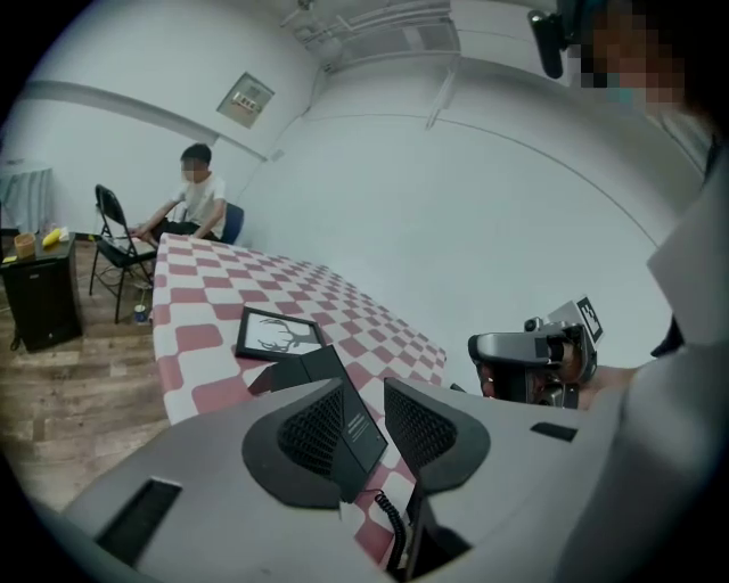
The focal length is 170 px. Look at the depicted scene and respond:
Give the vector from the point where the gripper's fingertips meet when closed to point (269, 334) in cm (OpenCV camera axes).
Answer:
(-21.1, 3.8, 23.3)

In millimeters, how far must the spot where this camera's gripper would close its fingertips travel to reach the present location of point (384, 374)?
371

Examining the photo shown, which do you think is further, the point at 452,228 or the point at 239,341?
the point at 452,228

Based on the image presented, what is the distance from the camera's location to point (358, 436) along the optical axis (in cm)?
19.6

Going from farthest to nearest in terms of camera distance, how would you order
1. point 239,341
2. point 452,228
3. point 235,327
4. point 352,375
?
point 452,228 → point 352,375 → point 235,327 → point 239,341

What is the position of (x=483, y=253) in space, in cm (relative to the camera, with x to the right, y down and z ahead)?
(63.0, -20.3, 77.9)

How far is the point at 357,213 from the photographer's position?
114.2 centimetres

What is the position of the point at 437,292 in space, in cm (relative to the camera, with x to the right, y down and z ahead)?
(41.1, -0.1, 89.4)

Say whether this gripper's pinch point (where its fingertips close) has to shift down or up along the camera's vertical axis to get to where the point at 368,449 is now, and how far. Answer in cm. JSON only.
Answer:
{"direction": "down", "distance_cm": 16.8}

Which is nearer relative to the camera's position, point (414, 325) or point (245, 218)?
point (414, 325)

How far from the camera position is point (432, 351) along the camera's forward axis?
761 mm

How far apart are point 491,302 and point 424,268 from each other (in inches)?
15.84

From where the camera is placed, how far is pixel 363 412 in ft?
0.76

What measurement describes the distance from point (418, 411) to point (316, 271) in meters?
0.98

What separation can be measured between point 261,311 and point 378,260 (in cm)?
79.9

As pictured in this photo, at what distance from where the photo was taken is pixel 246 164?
1528mm

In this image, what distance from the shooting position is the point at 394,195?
39.88 inches

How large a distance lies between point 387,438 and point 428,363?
1.393 ft

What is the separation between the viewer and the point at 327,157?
1.30m

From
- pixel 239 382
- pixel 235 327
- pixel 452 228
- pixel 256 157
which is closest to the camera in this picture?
pixel 239 382

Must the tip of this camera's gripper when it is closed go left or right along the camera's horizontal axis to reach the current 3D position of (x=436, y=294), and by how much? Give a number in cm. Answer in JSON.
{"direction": "right", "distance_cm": 39.7}

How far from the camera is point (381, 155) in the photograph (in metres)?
1.06

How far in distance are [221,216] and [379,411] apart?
4.970ft

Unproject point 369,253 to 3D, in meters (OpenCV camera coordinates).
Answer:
(0.044, -0.252, 1.092)

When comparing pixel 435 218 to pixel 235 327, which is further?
pixel 435 218

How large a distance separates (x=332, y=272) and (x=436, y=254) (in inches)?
26.93

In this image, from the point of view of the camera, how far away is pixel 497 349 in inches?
5.14
